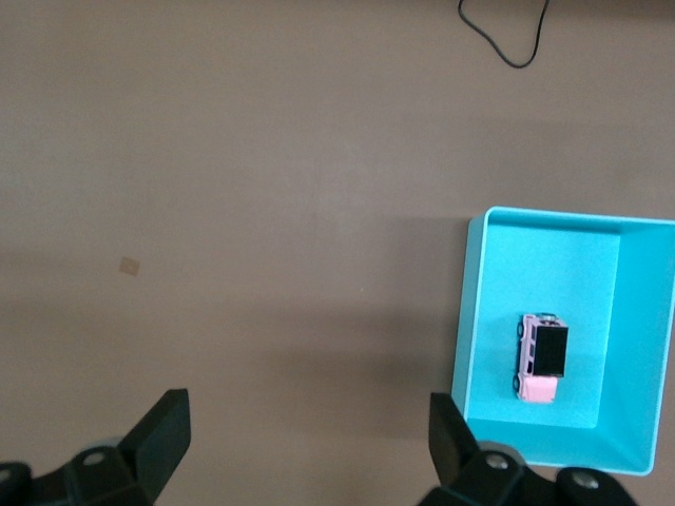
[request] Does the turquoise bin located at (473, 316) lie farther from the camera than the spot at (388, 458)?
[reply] No
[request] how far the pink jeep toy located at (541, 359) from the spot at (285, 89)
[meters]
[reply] 0.528 m
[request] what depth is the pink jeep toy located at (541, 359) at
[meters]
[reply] 0.555 m
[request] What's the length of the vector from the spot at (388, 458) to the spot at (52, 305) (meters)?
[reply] 0.570 m
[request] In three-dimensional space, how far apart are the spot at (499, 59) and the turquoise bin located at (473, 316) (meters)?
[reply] 0.372 m
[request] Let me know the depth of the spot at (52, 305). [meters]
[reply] 0.626 m
